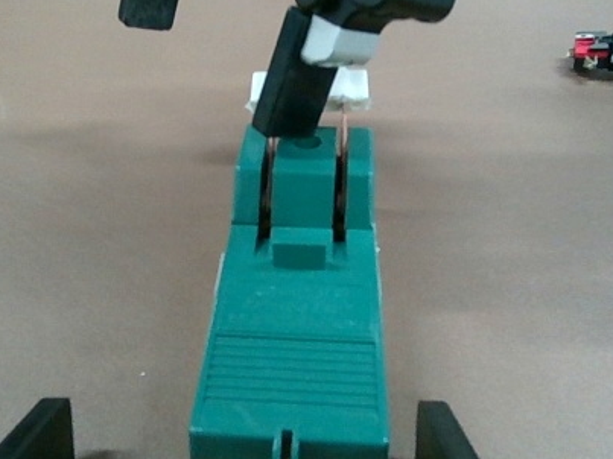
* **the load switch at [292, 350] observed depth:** 14.4 cm
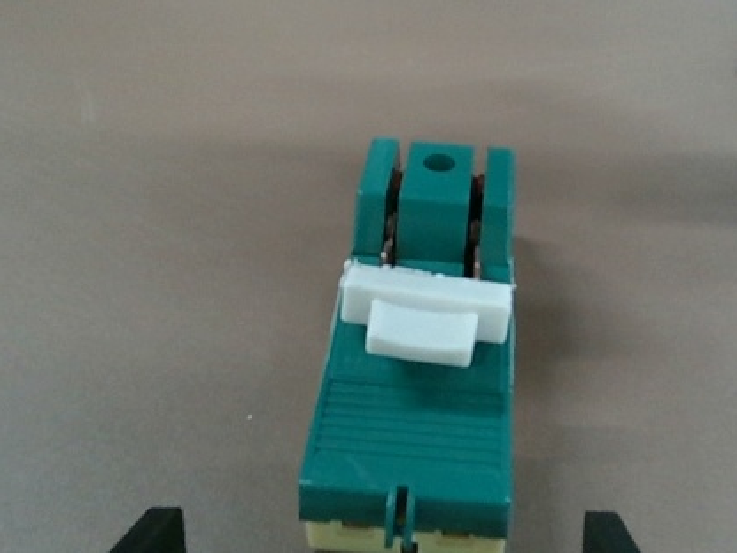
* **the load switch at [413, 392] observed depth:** 15.4 cm
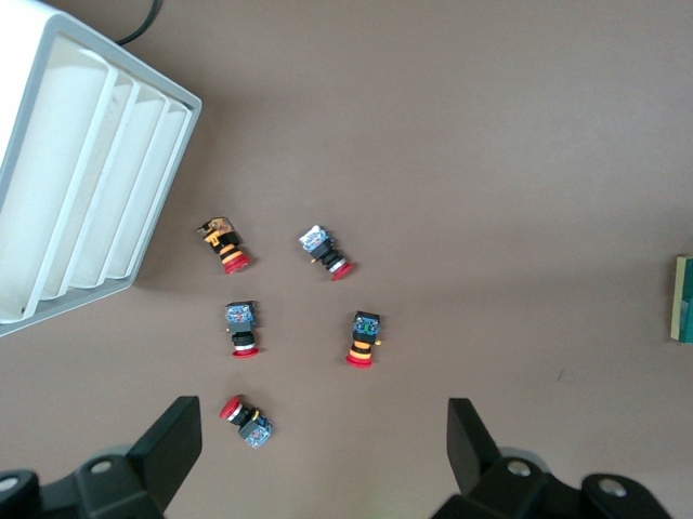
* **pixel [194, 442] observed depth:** 14.6 cm
